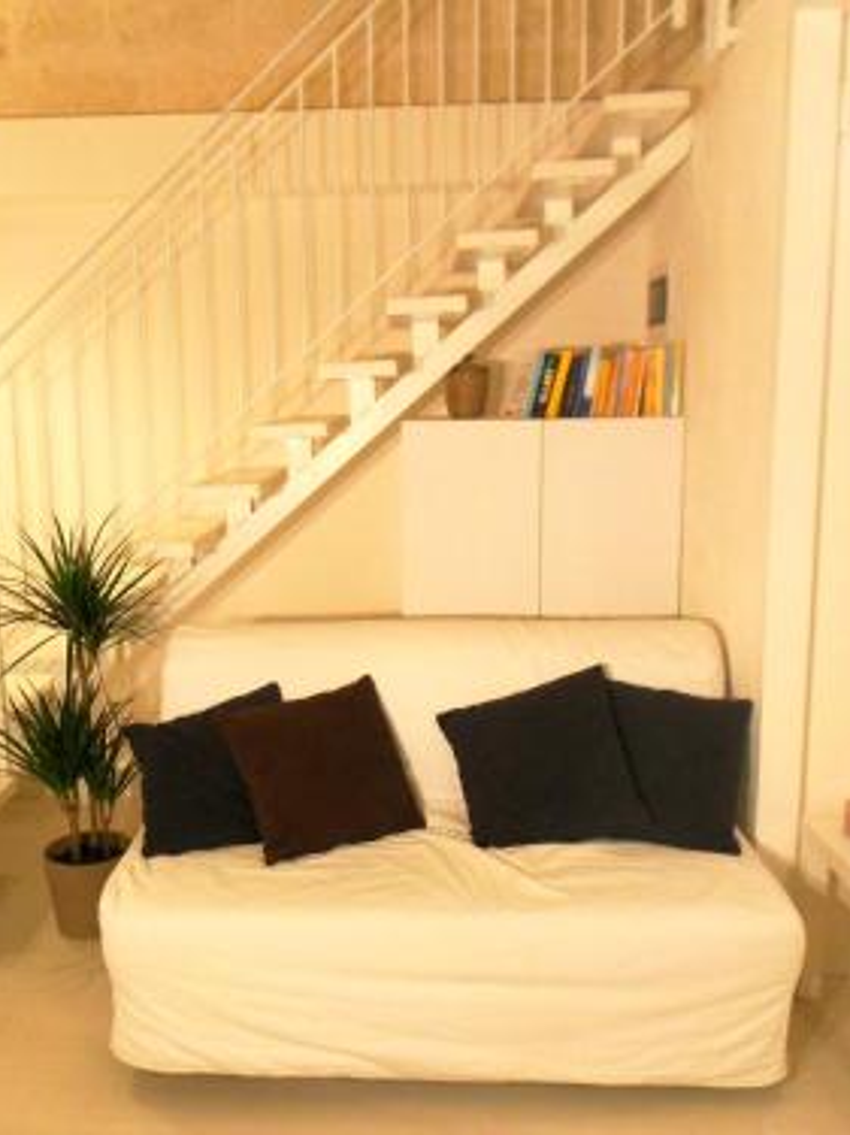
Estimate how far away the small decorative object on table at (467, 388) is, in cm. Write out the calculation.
Edges: (467, 358), (467, 419)
Real size: about 21.1 cm
Apparent size = 419 - 358 = 61 px
Focal length: about 1030 px
Depth = focal length * real size / apparent size = 1030 * 21.1 / 61 = 356.3 cm
